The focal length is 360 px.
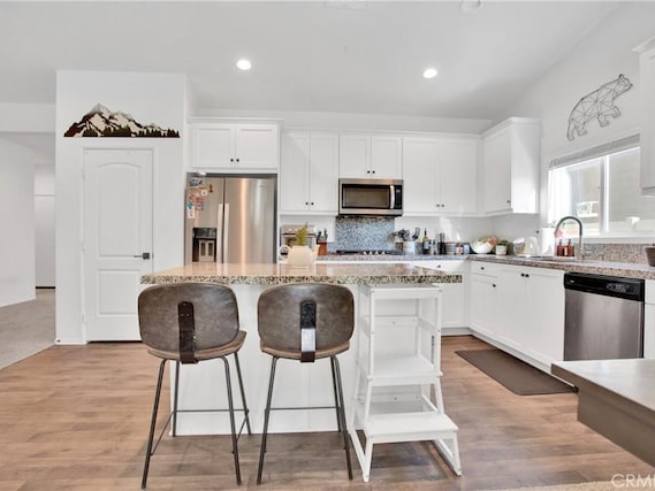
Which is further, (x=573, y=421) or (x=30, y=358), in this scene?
(x=30, y=358)

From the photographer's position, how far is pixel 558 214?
383 centimetres

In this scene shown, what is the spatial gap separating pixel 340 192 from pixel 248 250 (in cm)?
130

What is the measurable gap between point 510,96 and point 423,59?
141cm

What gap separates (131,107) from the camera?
148 inches

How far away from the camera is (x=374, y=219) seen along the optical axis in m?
4.64

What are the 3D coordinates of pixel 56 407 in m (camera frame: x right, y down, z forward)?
(-1.79, 1.07, 2.32)

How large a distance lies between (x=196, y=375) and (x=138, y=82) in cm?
329

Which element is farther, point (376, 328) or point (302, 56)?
point (302, 56)

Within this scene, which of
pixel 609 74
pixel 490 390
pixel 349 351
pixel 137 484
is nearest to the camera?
pixel 137 484

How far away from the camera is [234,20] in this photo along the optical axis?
3.22m

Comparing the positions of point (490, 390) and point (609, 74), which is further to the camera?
point (609, 74)

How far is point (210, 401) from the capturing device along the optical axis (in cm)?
201

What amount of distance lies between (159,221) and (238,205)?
34.2 inches

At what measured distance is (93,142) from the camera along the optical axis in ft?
12.2

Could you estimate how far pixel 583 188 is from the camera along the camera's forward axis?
3.59 metres

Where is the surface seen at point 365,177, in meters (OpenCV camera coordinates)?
(0.46, -0.83, 4.36)

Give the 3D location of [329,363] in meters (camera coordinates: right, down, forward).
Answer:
(0.01, 0.69, 2.07)

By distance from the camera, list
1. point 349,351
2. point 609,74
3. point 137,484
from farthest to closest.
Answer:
point 609,74 > point 349,351 > point 137,484

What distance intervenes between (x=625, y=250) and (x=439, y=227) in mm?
2020

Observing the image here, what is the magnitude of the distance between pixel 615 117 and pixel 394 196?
6.96ft

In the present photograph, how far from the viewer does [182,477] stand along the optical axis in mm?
1668

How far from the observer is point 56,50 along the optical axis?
3425 millimetres
